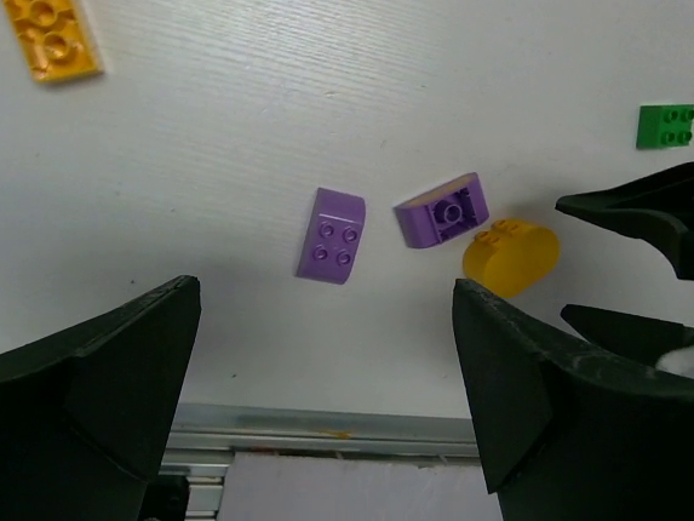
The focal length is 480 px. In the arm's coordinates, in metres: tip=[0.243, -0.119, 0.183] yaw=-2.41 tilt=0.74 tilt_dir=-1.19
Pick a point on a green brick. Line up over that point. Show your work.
Green brick: at (663, 124)
Where the gripper would land: (256, 210)
Offset right in the picture ≈ 0.301 m
Offset up in the picture ≈ 0.057 m
Picture right, in the arm's axes = (cos(yaw), sin(yaw)) = (cos(-2.41), sin(-2.41)) = (-0.744, -0.668)
Picture up, in the arm's axes = (-sin(yaw), cos(yaw)) = (0.668, -0.744)
Move = offset right * picture right + offset up * picture up = 0.301 * (-0.744, -0.668) + 0.057 * (0.668, -0.744) = (-0.186, -0.243) m
New position = tip + move = (0.243, -0.119) + (-0.186, -0.243) = (0.057, -0.362) m
Length of the move = sqrt((-0.186)^2 + (-0.243)^2) = 0.306 m
Lined up before moving (within 0.02 m)? 0.306 >= 0.02, so no
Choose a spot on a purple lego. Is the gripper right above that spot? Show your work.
Purple lego: at (453, 209)
Where the gripper would land: (256, 210)
Offset right in the picture ≈ 0.131 m
Offset up in the picture ≈ -0.002 m
Picture right, in the arm's axes = (cos(yaw), sin(yaw)) = (cos(-2.41), sin(-2.41)) = (-0.744, -0.668)
Picture up, in the arm's axes = (-sin(yaw), cos(yaw)) = (0.668, -0.744)
Move = offset right * picture right + offset up * picture up = 0.131 * (-0.744, -0.668) + (-0.002) * (0.668, -0.744) = (-0.099, -0.086) m
New position = tip + move = (0.243, -0.119) + (-0.099, -0.086) = (0.144, -0.205) m
Length of the move = sqrt((-0.099)^2 + (-0.086)^2) = 0.131 m
Lined up (within 0.02 m)? 0.131 >= 0.02, so no
